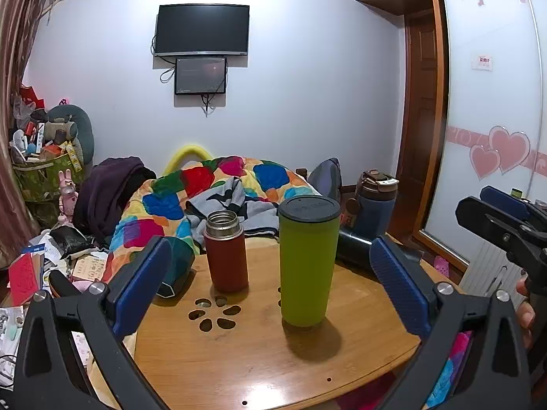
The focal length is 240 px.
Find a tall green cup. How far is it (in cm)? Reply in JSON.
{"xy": [307, 261], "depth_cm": 22.8}
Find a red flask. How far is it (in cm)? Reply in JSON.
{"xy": [227, 253], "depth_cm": 32.0}
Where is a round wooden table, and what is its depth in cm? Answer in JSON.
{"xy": [271, 358], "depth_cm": 22.6}
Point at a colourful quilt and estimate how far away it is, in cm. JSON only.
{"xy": [198, 180], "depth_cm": 94.7}
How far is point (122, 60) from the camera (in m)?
1.50
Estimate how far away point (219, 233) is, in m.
0.32
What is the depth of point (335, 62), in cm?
202.5
